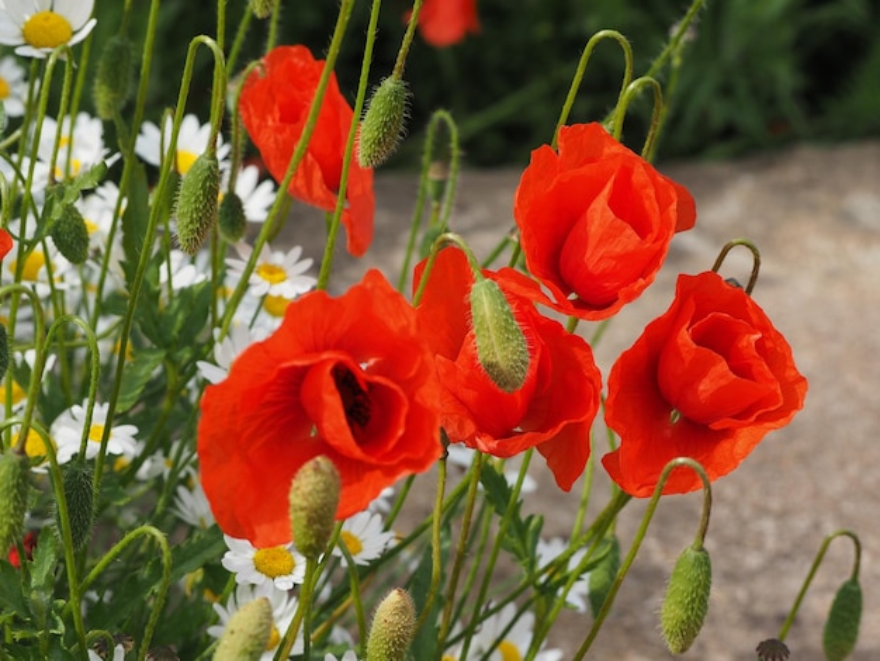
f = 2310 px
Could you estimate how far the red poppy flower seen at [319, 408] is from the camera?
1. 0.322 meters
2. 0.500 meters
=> 2
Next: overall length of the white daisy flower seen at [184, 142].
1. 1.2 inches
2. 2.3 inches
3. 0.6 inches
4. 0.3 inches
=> 1
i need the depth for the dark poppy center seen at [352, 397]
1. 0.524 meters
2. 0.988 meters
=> 1
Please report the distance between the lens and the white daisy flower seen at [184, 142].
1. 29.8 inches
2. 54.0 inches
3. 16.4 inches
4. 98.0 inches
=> 1
